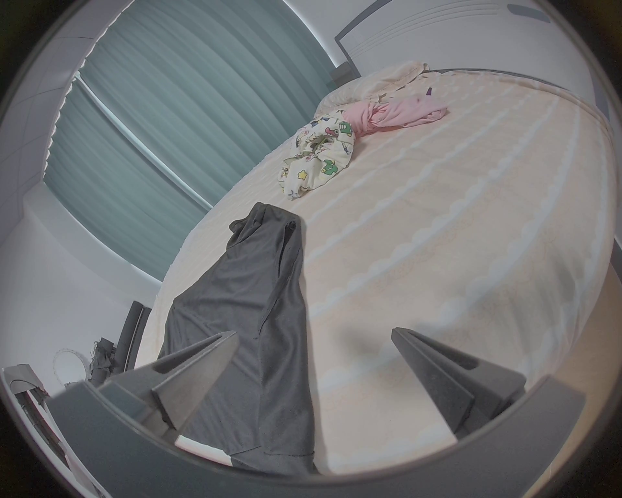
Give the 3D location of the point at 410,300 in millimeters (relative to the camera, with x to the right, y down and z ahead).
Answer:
(88, 45, 132)

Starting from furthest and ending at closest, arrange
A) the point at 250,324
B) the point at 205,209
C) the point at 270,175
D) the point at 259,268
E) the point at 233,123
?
1. the point at 205,209
2. the point at 233,123
3. the point at 270,175
4. the point at 259,268
5. the point at 250,324

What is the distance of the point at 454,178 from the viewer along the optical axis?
0.165m

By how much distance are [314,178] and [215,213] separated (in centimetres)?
92.3

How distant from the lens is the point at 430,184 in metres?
0.184

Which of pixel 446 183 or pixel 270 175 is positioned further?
pixel 270 175

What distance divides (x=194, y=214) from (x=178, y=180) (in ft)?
1.354

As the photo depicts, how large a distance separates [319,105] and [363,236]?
129.8 cm

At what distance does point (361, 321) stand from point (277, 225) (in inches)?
9.78

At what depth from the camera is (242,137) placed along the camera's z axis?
1287 millimetres

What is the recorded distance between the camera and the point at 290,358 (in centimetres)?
15.9

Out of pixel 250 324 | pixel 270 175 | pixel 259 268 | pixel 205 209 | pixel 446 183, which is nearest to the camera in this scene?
pixel 446 183

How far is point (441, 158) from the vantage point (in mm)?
194

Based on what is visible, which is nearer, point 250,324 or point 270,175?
point 250,324

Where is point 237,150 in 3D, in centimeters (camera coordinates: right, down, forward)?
(-67.7, -91.3, 135.0)

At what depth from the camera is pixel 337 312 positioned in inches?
6.68

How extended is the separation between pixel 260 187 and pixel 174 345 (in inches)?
24.37

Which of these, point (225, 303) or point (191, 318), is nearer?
point (225, 303)

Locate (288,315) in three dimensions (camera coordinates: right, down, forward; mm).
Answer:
(-26, 80, 194)

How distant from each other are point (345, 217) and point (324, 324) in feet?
0.504

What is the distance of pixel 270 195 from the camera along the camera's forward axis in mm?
504

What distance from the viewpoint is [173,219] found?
1.581 m

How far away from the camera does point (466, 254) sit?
0.392 feet
